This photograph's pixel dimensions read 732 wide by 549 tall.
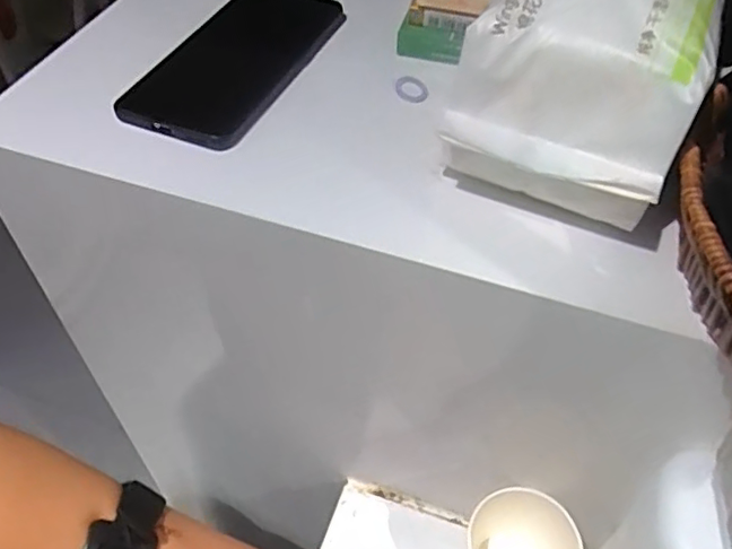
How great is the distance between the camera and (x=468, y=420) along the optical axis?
420 millimetres

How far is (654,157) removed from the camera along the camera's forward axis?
27.8 cm

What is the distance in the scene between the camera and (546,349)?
331 millimetres

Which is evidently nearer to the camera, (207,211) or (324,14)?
(207,211)

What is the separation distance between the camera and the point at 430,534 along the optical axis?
517 mm

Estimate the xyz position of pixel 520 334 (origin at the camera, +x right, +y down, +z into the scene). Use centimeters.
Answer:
(7.9, 3.1, 32.6)

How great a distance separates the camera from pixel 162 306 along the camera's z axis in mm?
487

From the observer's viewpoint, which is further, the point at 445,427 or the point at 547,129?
the point at 445,427

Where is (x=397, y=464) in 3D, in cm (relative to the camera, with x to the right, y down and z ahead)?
(2.4, 15.0, 50.1)

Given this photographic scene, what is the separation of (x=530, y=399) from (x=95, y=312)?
13.61 inches

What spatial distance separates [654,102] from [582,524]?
0.970 feet

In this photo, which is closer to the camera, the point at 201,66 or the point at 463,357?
the point at 463,357

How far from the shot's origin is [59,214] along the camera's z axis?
1.306 ft

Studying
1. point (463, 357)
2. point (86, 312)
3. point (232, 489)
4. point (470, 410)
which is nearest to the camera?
point (463, 357)

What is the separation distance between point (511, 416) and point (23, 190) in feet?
1.093

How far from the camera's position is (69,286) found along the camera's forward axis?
47.9 centimetres

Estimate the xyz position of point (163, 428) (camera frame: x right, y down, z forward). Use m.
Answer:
(-0.199, 0.151, 0.625)

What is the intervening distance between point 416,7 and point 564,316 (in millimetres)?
226

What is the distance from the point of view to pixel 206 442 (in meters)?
0.620

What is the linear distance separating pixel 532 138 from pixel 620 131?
0.039 m

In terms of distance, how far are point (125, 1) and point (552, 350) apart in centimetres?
38.6

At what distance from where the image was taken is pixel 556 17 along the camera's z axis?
0.279m

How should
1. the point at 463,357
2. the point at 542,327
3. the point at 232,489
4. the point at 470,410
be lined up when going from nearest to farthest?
1. the point at 542,327
2. the point at 463,357
3. the point at 470,410
4. the point at 232,489
